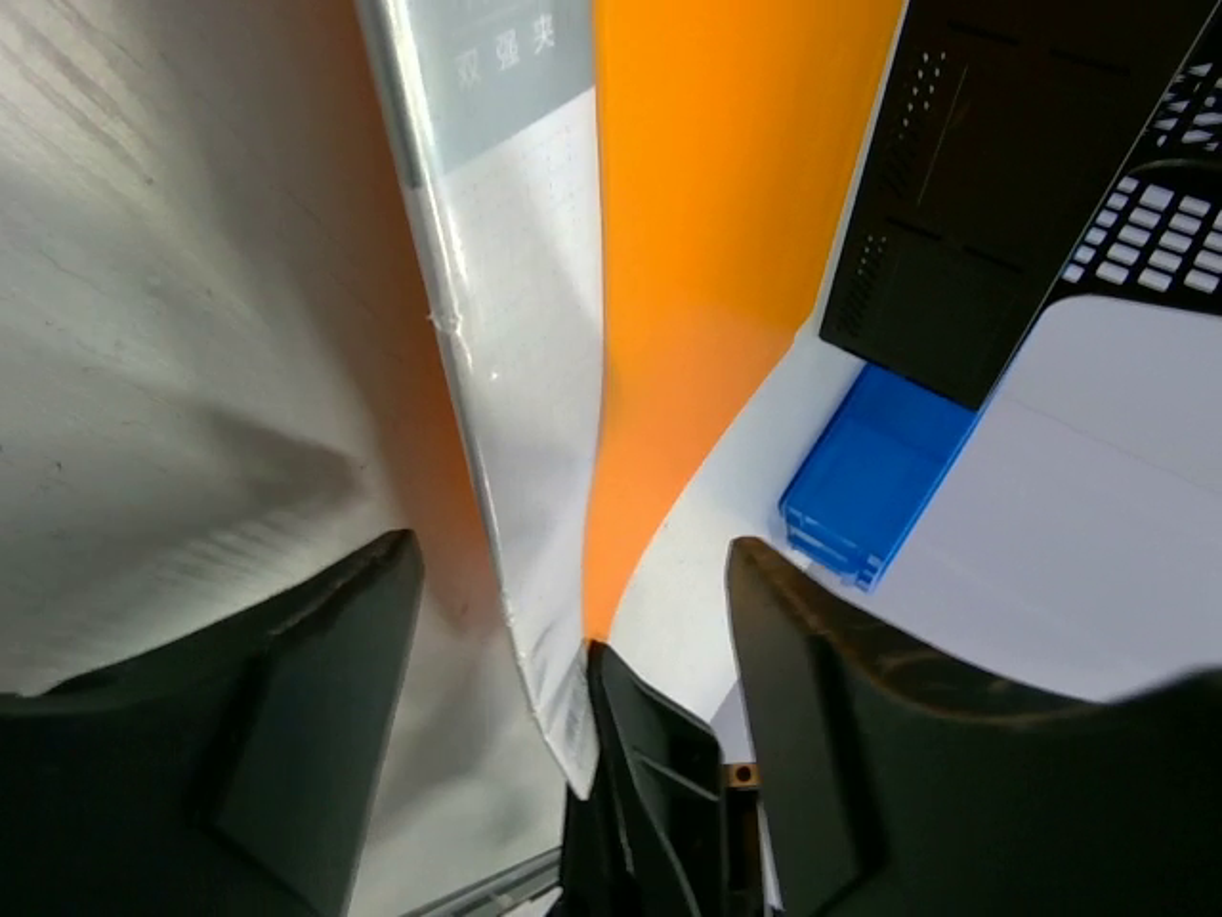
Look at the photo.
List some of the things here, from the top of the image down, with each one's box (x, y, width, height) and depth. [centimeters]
- black plastic part: [821, 0, 395, 409]; 27.5 cm
- orange and white book: [361, 0, 540, 793]; 18.4 cm
- blue plastic box: [781, 365, 197, 225]; 54.2 cm

